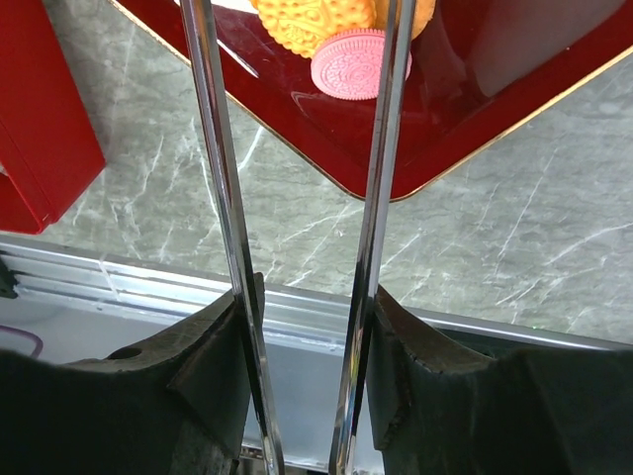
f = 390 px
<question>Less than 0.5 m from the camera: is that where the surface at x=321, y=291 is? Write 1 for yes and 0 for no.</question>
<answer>1</answer>
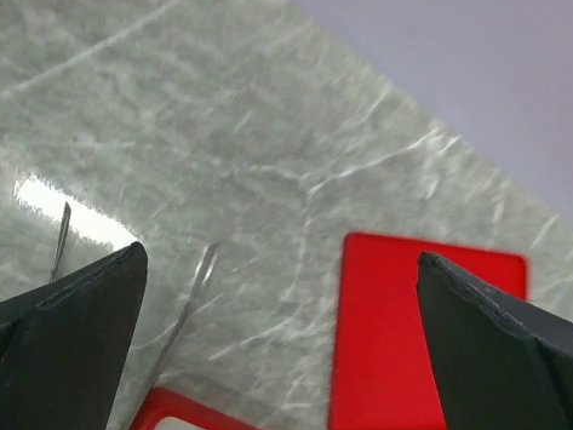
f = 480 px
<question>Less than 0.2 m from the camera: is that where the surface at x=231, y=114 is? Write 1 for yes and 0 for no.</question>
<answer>0</answer>
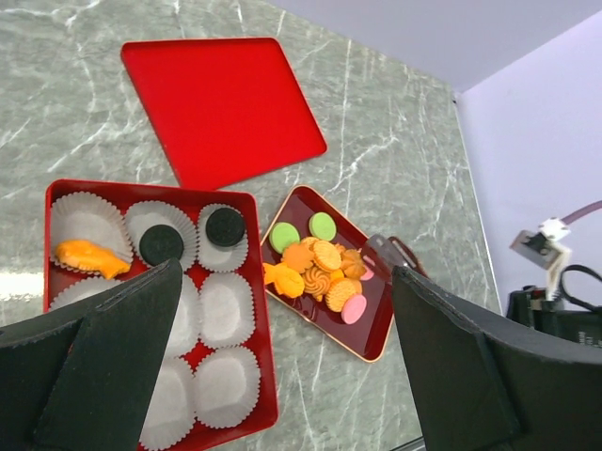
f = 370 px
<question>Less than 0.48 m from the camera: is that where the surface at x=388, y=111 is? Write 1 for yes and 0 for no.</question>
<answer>0</answer>
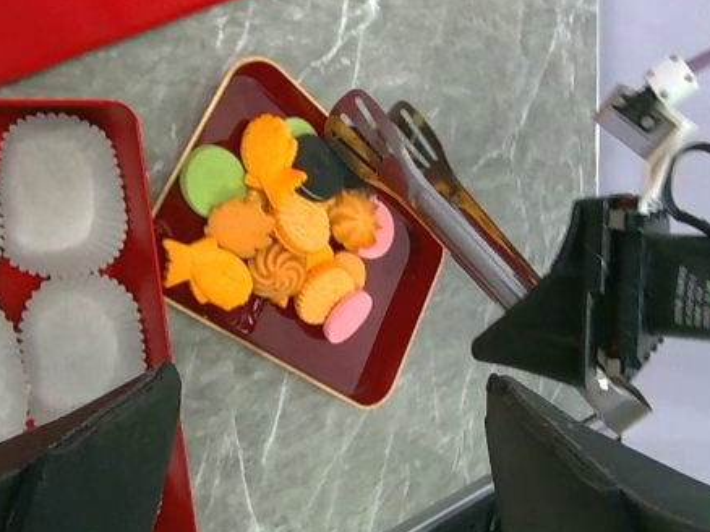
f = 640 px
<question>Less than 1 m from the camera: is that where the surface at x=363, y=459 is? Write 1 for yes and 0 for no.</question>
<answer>1</answer>
